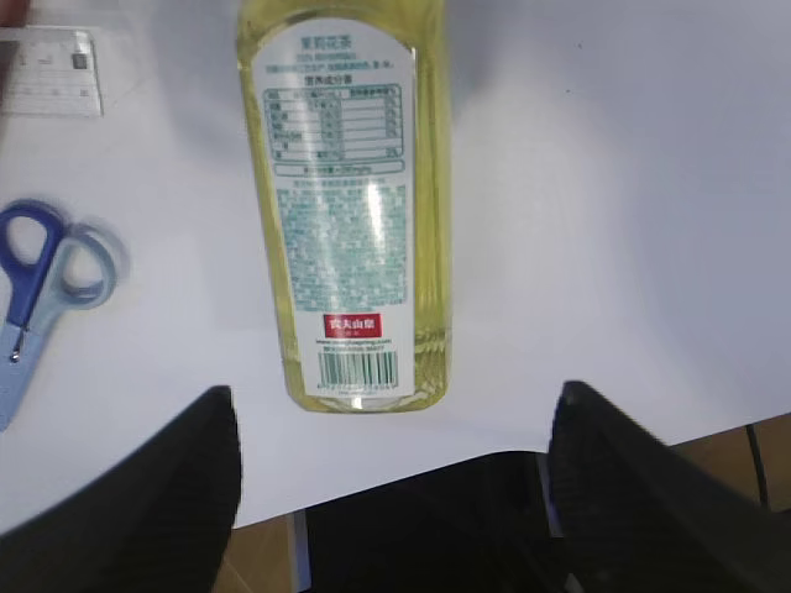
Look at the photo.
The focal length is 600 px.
Q: hmm, the blue scissors... left of my hand or right?
A: left
Q: hmm, the bottle... left of my hand or right?
A: left
Q: How far forward must the end effector still travel before its fingertips draw even with the blue scissors in metres?
A: 0.138 metres
Q: How far does the bottle lie from the point of view of this shot in metres?
A: 0.175 metres
